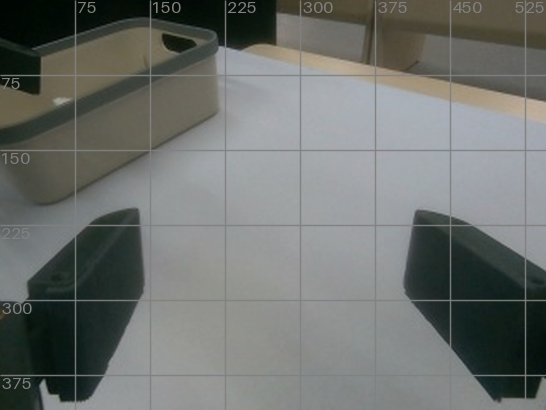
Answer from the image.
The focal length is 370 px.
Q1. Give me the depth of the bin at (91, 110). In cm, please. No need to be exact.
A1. 32 cm

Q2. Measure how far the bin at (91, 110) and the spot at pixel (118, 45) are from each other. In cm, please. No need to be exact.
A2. 24 cm

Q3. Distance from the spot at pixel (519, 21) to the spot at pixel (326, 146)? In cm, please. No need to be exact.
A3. 140 cm

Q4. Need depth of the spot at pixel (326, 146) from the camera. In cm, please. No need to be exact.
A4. 39 cm

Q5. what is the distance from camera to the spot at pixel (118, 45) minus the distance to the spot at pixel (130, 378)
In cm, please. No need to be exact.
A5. 29 cm

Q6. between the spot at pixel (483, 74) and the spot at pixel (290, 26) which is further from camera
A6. the spot at pixel (290, 26)

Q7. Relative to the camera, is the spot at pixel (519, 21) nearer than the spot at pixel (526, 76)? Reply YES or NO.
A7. YES

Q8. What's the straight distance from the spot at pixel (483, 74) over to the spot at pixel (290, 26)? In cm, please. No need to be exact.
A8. 145 cm

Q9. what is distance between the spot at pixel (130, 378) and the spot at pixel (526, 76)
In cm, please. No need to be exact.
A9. 240 cm

